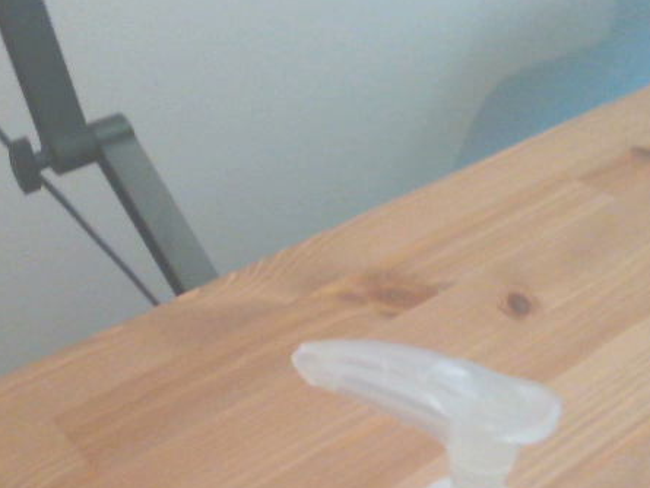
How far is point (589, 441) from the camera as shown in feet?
1.25

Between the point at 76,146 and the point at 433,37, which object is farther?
the point at 433,37

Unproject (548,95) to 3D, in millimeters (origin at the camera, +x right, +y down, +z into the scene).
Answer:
(292, -194, 1171)

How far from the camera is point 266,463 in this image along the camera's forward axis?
0.38 metres

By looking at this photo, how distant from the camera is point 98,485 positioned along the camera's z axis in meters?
0.37

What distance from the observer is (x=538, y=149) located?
0.60 meters

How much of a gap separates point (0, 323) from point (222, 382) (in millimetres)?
515

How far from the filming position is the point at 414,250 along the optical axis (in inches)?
19.84

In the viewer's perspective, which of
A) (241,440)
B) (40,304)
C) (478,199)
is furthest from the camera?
(40,304)

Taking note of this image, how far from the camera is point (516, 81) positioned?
44.08 inches

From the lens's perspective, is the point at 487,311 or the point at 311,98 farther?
the point at 311,98

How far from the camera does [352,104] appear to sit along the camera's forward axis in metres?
0.98

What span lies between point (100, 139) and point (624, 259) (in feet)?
1.09

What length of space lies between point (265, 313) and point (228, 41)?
452 millimetres

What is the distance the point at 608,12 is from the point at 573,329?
81.8 centimetres

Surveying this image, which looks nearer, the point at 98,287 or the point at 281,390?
the point at 281,390

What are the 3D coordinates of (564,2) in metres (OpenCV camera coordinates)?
(0.290, -0.293, 1.091)

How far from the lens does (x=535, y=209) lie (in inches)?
21.16

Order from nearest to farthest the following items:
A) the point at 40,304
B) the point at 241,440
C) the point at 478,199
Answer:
the point at 241,440, the point at 478,199, the point at 40,304

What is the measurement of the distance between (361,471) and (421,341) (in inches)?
3.52

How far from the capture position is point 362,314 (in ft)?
1.50

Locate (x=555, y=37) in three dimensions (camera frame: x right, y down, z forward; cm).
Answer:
(28.7, -25.7, 111.7)

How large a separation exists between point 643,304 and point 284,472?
0.697ft
